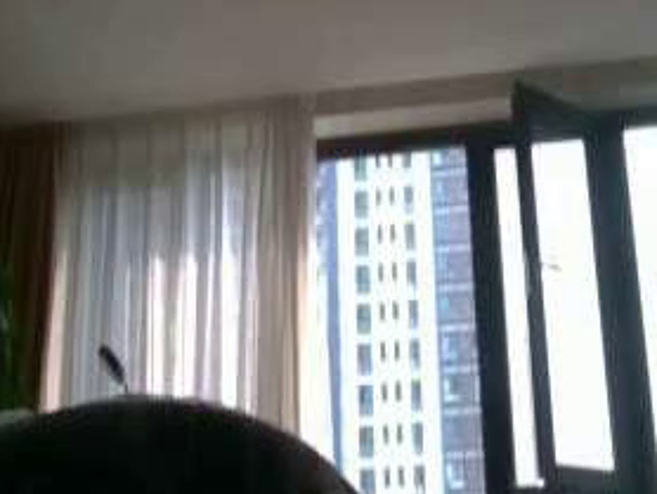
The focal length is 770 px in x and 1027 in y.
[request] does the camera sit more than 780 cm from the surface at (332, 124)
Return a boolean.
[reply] false
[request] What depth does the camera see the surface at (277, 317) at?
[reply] 338 cm
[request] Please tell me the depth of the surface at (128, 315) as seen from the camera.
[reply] 350 cm
